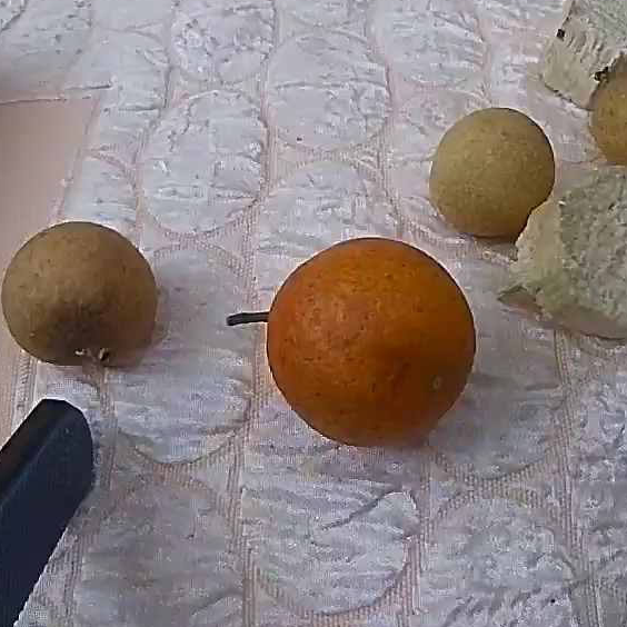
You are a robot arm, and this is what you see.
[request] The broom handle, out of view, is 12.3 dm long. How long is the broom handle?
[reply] 12.3 dm
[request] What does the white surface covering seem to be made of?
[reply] It seems to be made of quilted fabric.
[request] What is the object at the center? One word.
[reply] Orange
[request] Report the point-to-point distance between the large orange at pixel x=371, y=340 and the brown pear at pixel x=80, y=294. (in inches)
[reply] 1.9 in.
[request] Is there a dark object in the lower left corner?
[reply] Yes, a dark object is in the lower left corner.
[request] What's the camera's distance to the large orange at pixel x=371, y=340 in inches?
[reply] 3.7 in.
